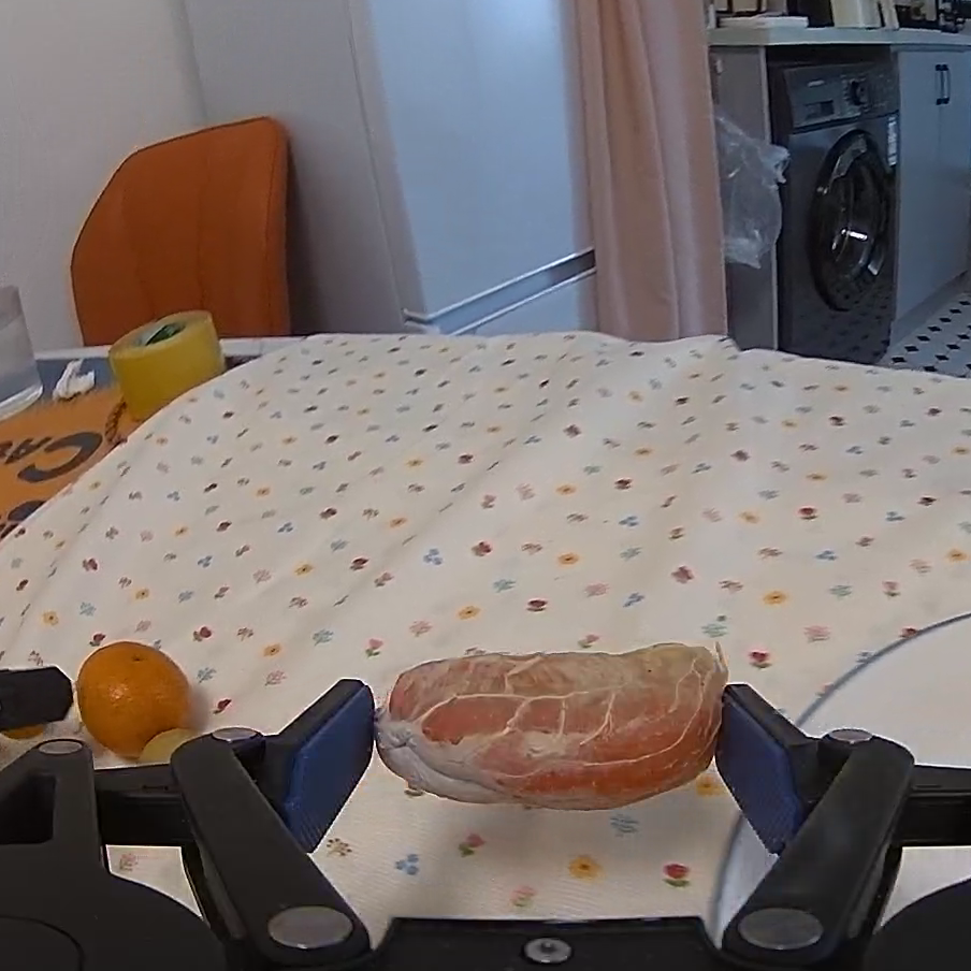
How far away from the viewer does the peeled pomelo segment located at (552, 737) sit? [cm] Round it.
around 13 cm
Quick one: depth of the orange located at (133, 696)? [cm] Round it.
around 24 cm
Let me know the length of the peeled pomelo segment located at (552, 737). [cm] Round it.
around 6 cm
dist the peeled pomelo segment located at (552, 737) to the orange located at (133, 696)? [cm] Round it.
around 18 cm
